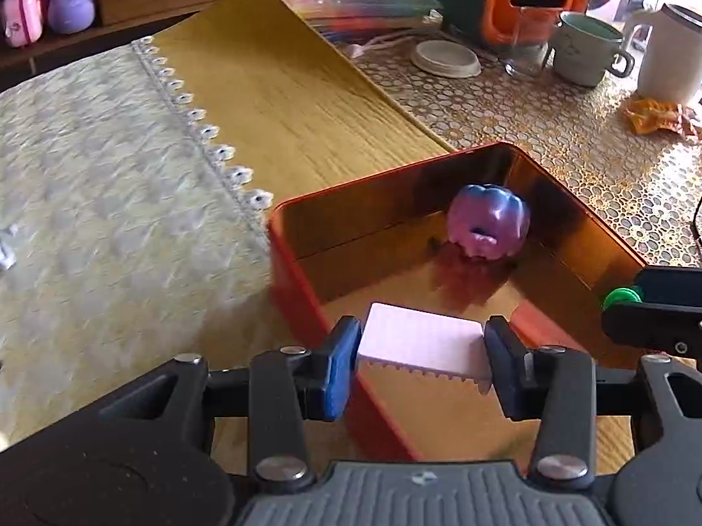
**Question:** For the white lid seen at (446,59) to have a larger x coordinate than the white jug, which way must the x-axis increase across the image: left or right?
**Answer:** left

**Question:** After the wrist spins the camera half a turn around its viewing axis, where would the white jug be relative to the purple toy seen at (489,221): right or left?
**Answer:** left

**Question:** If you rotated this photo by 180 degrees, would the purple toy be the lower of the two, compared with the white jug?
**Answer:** no

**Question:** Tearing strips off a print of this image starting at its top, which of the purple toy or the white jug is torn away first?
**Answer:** the white jug

